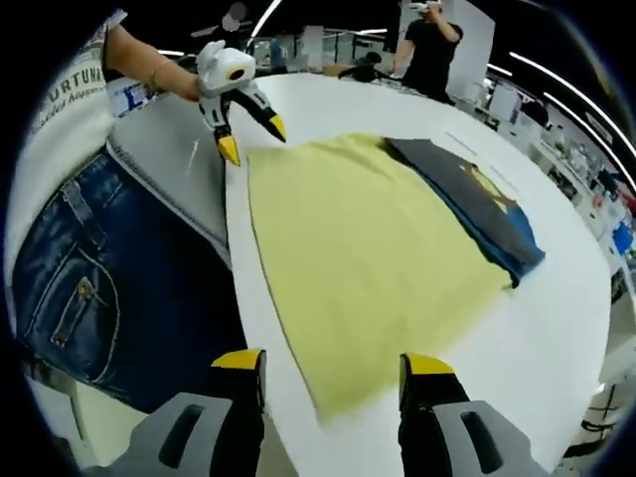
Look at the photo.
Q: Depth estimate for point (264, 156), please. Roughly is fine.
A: ~12 in
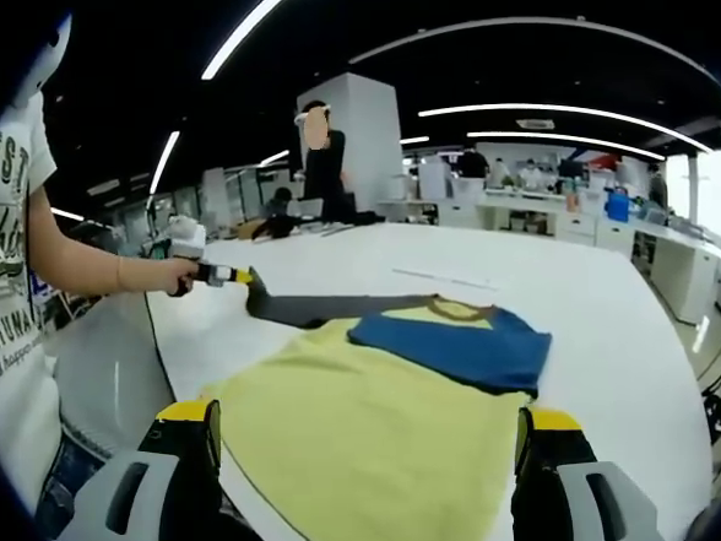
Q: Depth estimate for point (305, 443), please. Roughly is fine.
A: ~9 in
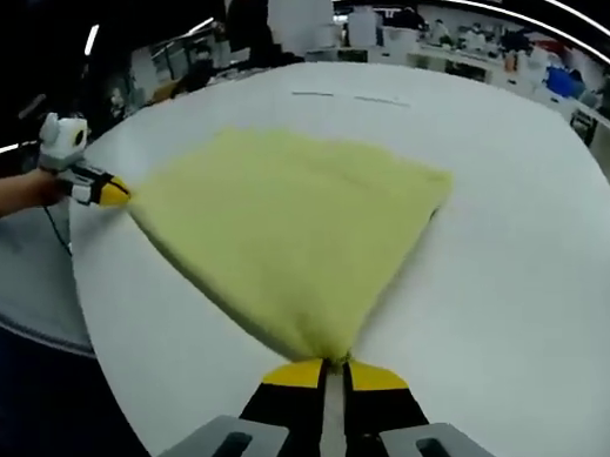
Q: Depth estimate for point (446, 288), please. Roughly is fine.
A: ~5 in
